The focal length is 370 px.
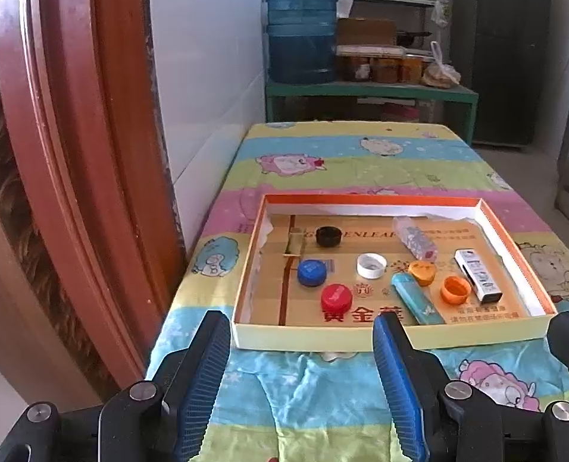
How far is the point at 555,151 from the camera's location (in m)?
1.967

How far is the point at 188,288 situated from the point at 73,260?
0.455 ft

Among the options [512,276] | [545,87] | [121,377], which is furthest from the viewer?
[545,87]

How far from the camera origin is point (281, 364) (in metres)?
0.291

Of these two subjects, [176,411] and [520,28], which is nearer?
[176,411]

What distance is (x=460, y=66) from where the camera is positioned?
2.017 m

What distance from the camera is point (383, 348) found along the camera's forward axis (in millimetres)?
102

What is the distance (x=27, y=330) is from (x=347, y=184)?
0.579 m

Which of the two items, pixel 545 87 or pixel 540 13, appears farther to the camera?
pixel 545 87

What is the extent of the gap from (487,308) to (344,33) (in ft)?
4.111

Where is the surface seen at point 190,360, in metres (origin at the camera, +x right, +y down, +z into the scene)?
(-0.026, 0.035, 0.094)

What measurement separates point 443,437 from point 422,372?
23 mm

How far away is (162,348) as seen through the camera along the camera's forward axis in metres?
0.311

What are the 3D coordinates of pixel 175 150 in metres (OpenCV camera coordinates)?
(-0.131, -0.095, 0.419)

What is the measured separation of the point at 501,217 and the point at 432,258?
0.185 metres

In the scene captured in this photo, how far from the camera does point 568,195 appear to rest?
1.384 m

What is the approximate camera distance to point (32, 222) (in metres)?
0.377

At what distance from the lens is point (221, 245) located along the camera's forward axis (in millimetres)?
443

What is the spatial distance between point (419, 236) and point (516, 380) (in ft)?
0.652

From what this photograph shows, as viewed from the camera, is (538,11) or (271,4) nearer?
(271,4)

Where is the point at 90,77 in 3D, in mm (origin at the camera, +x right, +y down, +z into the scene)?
(-166, -128, 260)

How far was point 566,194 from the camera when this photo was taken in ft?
4.584

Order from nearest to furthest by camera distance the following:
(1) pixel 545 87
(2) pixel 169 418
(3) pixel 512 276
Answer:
1. (2) pixel 169 418
2. (3) pixel 512 276
3. (1) pixel 545 87
